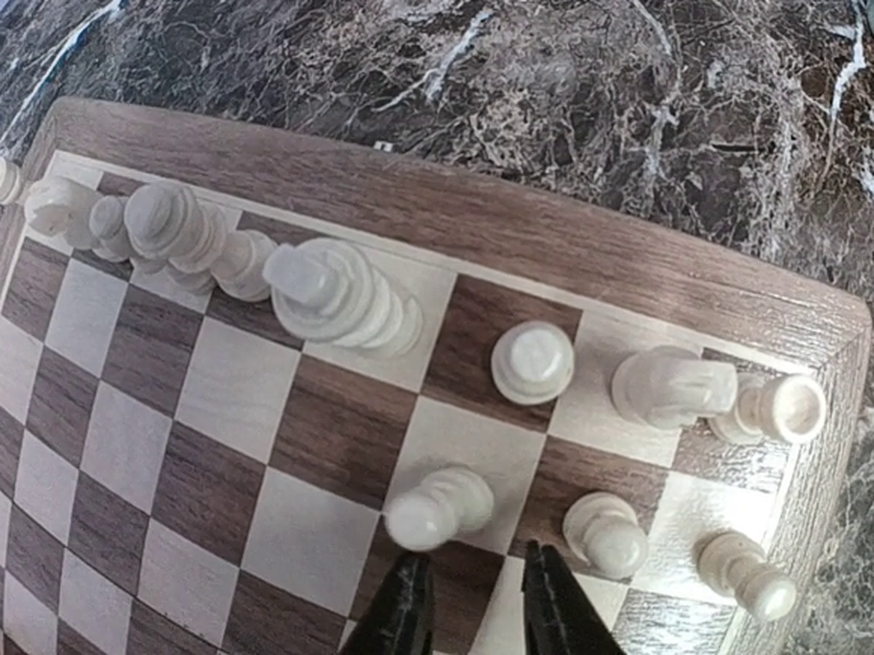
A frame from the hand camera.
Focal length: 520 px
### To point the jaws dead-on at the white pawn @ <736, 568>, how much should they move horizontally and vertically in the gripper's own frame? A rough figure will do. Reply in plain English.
6 cm right and 1 cm down to line up with the white pawn @ <736, 568>.

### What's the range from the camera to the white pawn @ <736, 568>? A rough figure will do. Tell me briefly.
Close to 9 cm.

